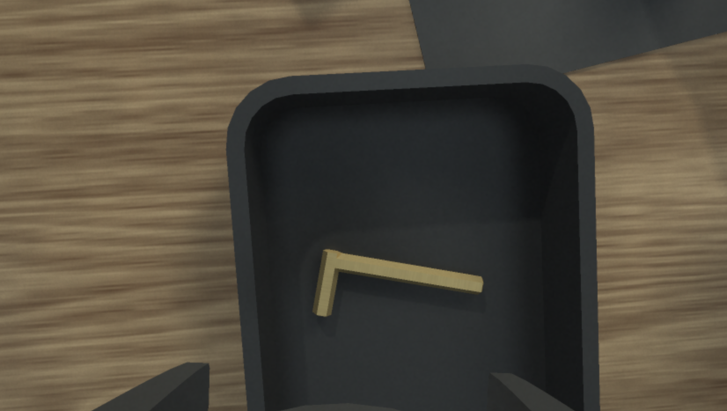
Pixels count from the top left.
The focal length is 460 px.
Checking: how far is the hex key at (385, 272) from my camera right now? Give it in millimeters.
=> roughly 198 mm
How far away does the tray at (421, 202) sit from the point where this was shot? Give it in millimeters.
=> roughly 204 mm
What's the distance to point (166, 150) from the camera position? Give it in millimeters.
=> roughly 201 mm
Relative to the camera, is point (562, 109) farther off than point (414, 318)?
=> nope
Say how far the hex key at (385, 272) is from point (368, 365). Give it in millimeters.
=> roughly 46 mm
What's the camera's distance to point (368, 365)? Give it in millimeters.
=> roughly 208 mm
